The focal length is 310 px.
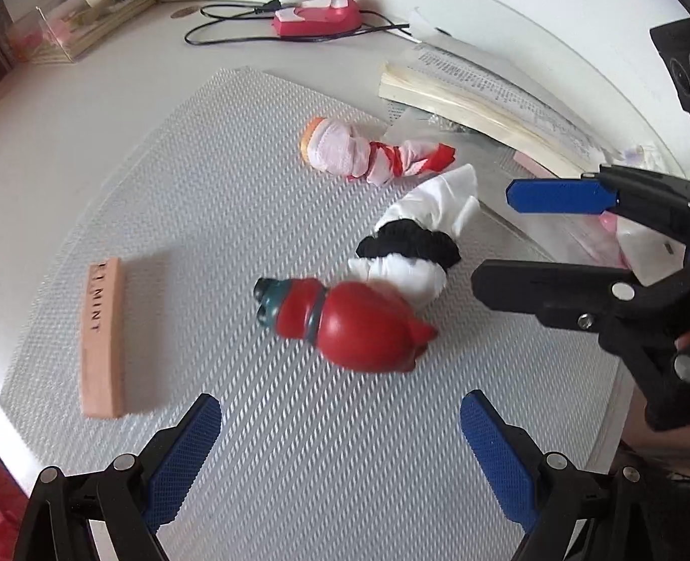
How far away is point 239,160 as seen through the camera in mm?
187

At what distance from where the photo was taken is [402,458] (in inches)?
5.65

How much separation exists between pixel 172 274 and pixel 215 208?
4.8cm

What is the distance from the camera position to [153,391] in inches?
5.39

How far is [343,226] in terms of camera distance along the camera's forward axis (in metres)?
0.179

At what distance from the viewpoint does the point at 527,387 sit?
16.4 centimetres

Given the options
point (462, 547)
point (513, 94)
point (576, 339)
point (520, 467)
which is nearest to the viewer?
point (520, 467)

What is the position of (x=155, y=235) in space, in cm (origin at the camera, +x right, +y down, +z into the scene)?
(-11.7, -3.1, 16.4)

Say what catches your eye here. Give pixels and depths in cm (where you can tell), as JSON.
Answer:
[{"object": "red bottle", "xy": [356, 330], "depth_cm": 12.4}, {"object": "wooden block", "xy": [103, 337], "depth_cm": 12.8}, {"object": "ribbed grey mat", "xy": [290, 498], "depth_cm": 13.0}, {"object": "red-tied wad", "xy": [371, 152], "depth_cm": 17.1}, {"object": "white table", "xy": [40, 121]}]

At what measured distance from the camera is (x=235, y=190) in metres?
0.179

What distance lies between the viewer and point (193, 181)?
17.9cm

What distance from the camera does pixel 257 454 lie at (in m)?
0.135

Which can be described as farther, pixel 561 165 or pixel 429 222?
pixel 561 165

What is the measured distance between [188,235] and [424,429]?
175 mm

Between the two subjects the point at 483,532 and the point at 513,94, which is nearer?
the point at 483,532

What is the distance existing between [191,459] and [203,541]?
0.338 ft

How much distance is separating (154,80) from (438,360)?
1.135ft

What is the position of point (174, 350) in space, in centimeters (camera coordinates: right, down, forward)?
(-9.3, 3.6, 14.6)
